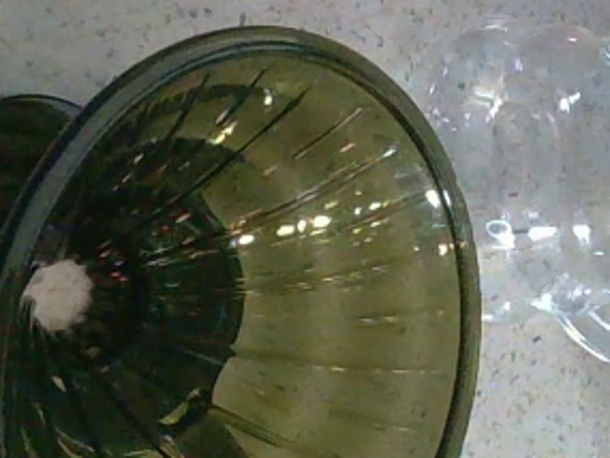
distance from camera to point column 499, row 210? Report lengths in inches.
12.6 inches
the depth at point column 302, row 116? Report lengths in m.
0.157 metres
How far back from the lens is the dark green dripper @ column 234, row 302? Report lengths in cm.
19.3 centimetres
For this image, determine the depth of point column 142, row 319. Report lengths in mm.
202 millimetres
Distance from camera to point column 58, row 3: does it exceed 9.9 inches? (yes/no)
no
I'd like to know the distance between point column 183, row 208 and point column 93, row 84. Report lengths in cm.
4.6 centimetres
